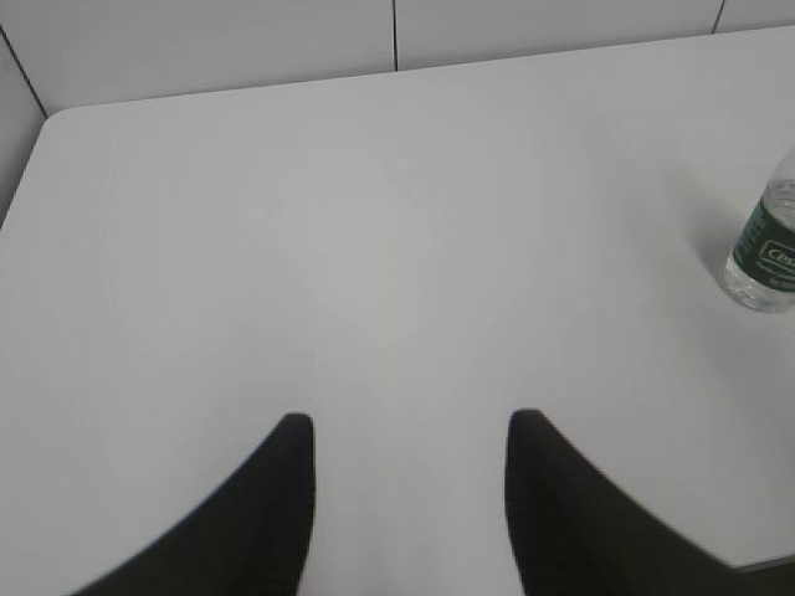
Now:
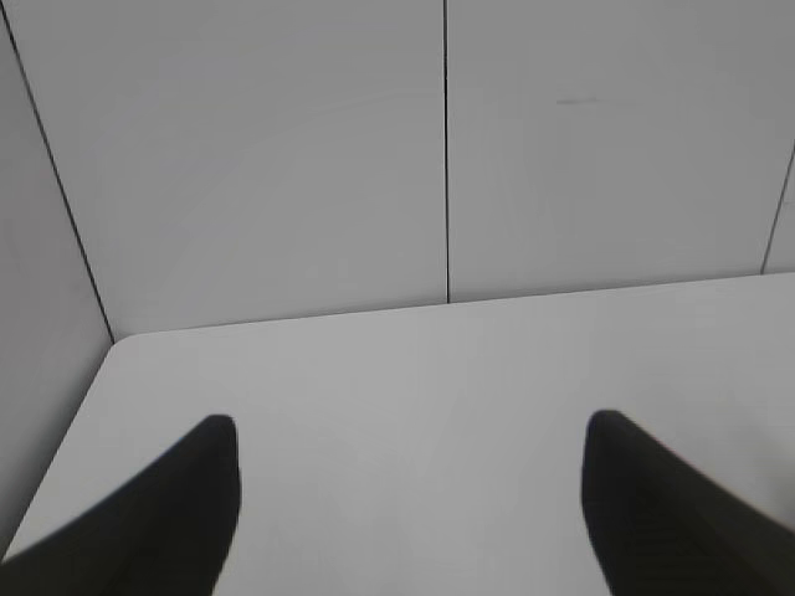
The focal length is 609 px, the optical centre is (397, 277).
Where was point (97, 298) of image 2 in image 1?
[19, 68]
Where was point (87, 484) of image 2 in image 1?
[42, 247]
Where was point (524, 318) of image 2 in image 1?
[474, 84]
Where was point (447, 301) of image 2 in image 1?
[395, 68]
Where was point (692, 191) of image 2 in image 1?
out of view
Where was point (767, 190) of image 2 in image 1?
out of view
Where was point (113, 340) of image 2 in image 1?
[46, 114]
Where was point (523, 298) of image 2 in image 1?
[474, 64]
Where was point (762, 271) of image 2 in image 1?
[713, 30]
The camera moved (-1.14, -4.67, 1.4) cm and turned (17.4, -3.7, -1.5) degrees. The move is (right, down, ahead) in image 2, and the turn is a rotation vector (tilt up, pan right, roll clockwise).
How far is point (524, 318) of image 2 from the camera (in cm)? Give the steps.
Same point in image 1: (474, 84)
Lens distortion: small
With the camera's turn undone = (474, 84) rotated by (-17.4, 3.7, 1.5) degrees = (513, 277)
Shift in y = 277 − 318 = -41 px
Pixels from centre = 277 − 277 = 0 px
Depth = (focal length × move down − pixels from centre × move ahead) / shift = (609 × (-4.67) − 0 × 1.4) / (-41) = (-2844.03 − 0) / (-41) = -2844.03 / (-41) = 69.4 cm
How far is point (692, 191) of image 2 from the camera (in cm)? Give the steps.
Same point in image 1: out of view, so can't triangulate
Estimated depth ≈ 68.9 cm
